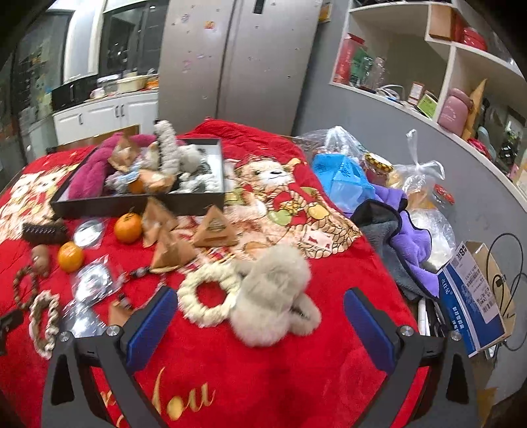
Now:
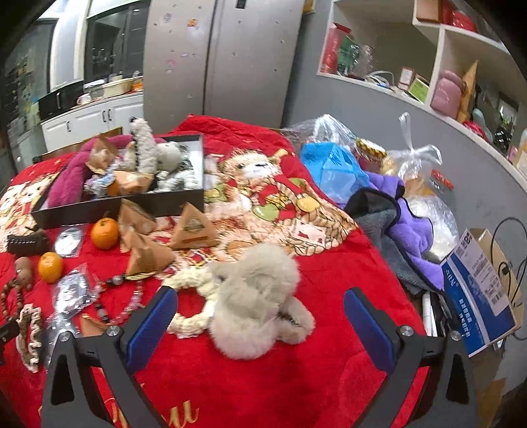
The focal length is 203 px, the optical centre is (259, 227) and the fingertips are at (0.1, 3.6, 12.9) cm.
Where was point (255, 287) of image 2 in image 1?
[274, 282]
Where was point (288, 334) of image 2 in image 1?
[297, 327]
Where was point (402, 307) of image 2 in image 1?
[400, 310]
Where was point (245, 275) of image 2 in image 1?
[265, 271]
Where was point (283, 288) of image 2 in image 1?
[297, 284]
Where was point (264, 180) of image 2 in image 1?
[278, 187]
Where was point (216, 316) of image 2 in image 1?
[238, 307]
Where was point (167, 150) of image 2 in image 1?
[188, 153]
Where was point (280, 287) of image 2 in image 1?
[295, 283]
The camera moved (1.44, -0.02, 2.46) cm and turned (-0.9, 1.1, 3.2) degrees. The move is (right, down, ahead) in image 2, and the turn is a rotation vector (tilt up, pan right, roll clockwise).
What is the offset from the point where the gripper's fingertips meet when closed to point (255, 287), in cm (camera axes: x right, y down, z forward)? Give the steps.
In image 1: (274, 282)
Lens distortion: small
Corrected for the turn = (274, 282) rotated by (0.9, -1.1, -3.2) degrees = (273, 278)
Parallax in x = 273 - 255 = 18 px
Pixels from centre = 273 - 259 = 14 px
Depth = (focal length · move right - pixels from centre · move ahead) / parallax = (203 · 1.44 - 14 · 2.46) / 18 = (292.32 - 34.44) / 18 = 257.88 / 18 = 14.3 cm
Right of the camera ≈ -0.3 cm
Down from the camera ≈ 4.4 cm
Offset = (right, down, depth) - fingertips = (-0.3, 4.4, 14.3) - (0.1, 3.6, 12.9) = (-0.4, 0.8, 1.4) cm
Between the fingers? maybe
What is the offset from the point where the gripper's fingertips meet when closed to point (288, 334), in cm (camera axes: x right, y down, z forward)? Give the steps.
In image 1: (297, 327)
Lens distortion: too large to triangulate
Depth by eye ≈ 15.3 cm
Right of the camera ≈ 2.4 cm
Down from the camera ≈ 9.1 cm
Offset = (right, down, depth) - fingertips = (2.4, 9.1, 15.3) - (0.1, 3.6, 12.9) = (2.3, 5.5, 2.4) cm
Between the fingers? no
